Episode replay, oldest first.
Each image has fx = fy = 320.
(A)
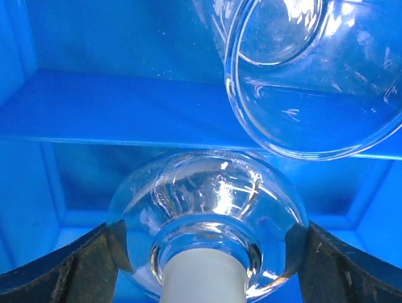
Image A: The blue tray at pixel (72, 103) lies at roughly 4.5 inches from the camera.
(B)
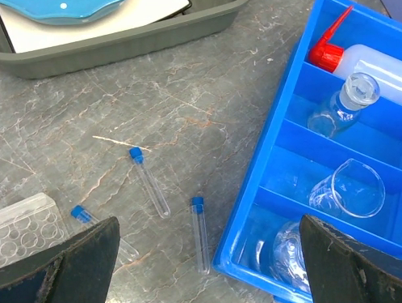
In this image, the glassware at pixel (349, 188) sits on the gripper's right.
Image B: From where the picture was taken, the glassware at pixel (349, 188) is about 15.1 inches away.
